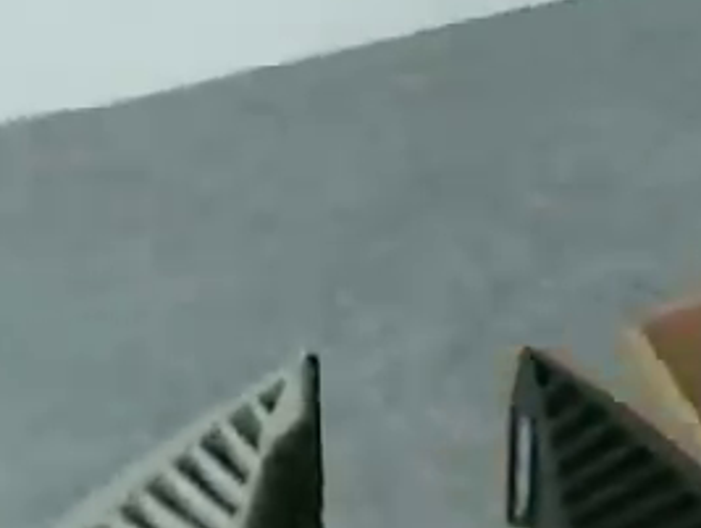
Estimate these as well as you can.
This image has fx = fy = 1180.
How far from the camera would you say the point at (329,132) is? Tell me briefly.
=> 45.1 cm or so.
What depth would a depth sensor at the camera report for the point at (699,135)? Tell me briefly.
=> Around 41.8 cm.
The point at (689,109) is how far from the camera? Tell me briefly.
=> About 42.7 cm.
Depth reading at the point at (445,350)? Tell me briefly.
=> Approximately 37.7 cm.
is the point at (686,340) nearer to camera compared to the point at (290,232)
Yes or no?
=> yes
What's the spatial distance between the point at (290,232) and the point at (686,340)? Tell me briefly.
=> I'd say 14.7 cm.
